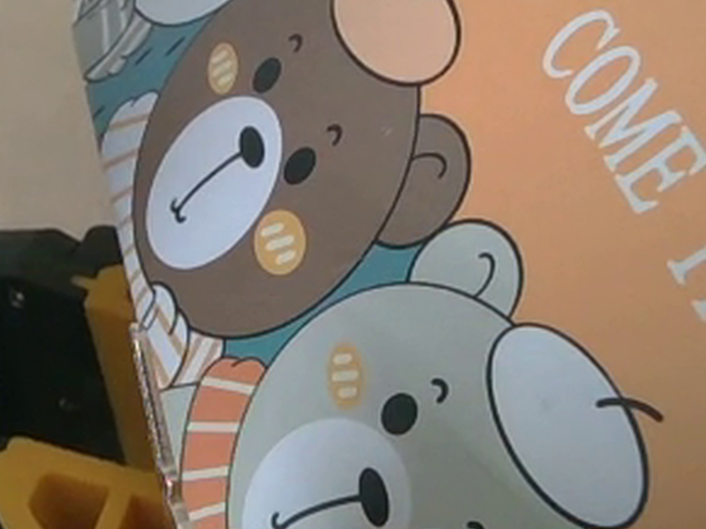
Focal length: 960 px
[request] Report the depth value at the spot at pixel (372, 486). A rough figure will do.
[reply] About 98mm.
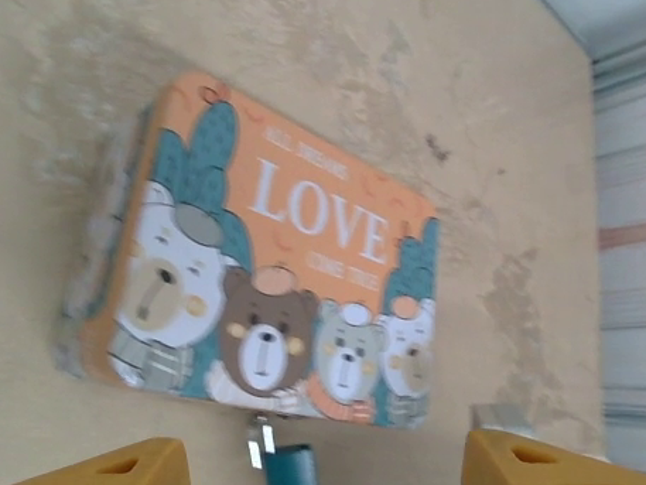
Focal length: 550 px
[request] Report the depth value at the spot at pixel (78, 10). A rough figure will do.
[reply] About 273mm.
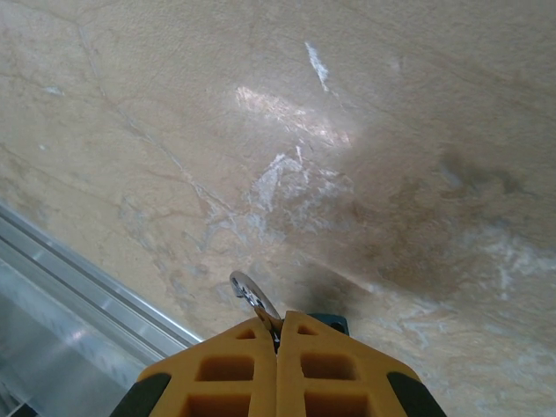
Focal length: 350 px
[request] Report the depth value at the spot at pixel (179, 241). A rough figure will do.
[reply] About 141mm.
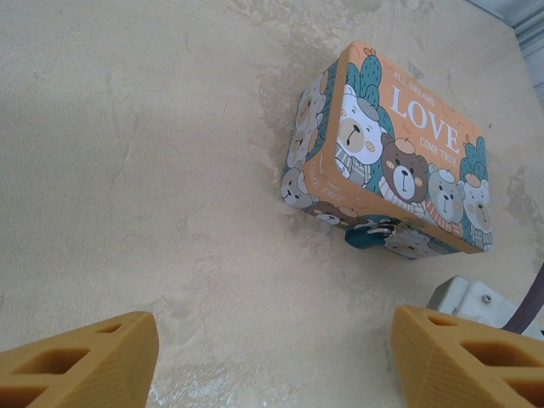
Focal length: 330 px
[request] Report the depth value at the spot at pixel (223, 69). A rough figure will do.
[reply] About 281mm.
